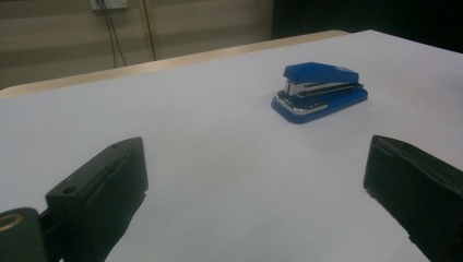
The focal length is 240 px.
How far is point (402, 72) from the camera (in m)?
0.399
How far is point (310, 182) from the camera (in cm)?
21.2
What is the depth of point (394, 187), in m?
0.078
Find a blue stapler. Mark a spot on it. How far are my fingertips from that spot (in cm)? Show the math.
Where the fingertips would meet: pixel (251, 146), depth ~ 11.4 cm
Blue stapler: pixel (323, 88), depth ~ 29.7 cm
Ahead = object depth - fingertip depth = 29.7 - 11.4 = 18.3 cm
Right of the fingertips ~ 10.6 cm
Down from the fingertips ~ -6.1 cm
Distance = sqrt(ahead**2 + right**2 + down**2) = sqrt(18.3**2 + 10.6**2 + (-6.1)**2) = 22.0 cm
